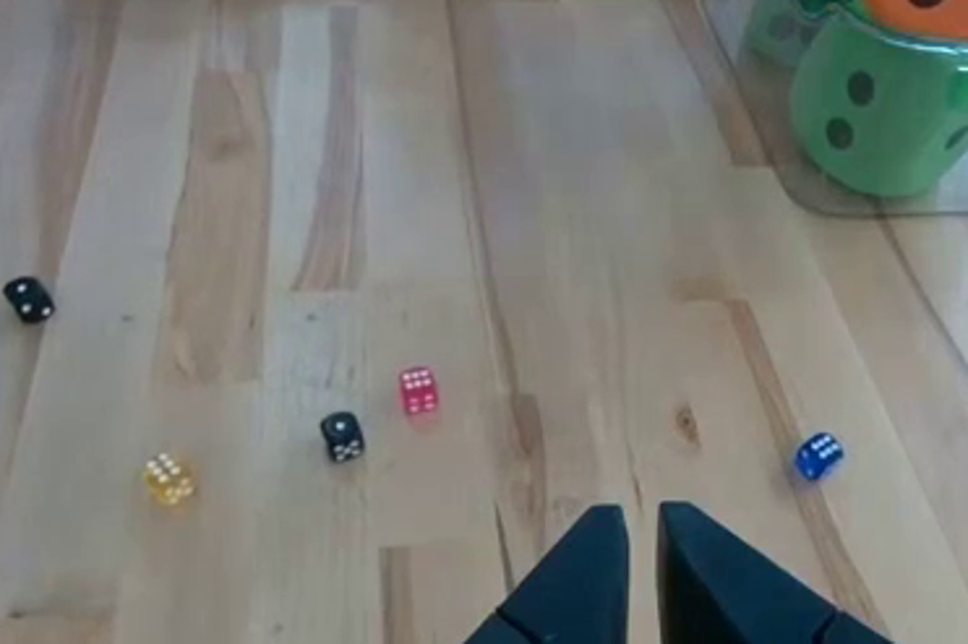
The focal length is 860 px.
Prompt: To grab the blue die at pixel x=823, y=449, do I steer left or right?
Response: Right, that's it.

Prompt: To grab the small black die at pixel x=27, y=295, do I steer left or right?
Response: Left, that's it.

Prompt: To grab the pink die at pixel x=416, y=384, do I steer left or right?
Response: Left, that's it.

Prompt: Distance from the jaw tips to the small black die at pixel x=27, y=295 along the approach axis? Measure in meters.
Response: The small black die at pixel x=27, y=295 is 0.240 m ahead.

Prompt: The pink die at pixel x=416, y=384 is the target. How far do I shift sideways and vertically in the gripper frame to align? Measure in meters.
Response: In the end effector's frame, pointing the fingers straight at the pink die at pixel x=416, y=384 calls for a shift of 0.076 m to the left and 0.056 m down.

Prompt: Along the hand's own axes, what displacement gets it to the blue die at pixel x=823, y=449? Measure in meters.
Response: The TCP reaches the blue die at pixel x=823, y=449 after a tool-frame translation of 0.087 m to the right, 0.079 m down and 0.218 m forward.

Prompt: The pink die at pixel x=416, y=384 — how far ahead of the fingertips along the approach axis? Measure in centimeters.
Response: Roughly 23.0 cm.

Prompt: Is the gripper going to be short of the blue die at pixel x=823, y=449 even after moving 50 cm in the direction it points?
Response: no

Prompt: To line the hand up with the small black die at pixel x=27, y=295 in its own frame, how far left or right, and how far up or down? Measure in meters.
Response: The sideways and vertical offset from the gripper's axis to the small black die at pixel x=27, y=295 is 0.233 m to the left and 0.021 m down.

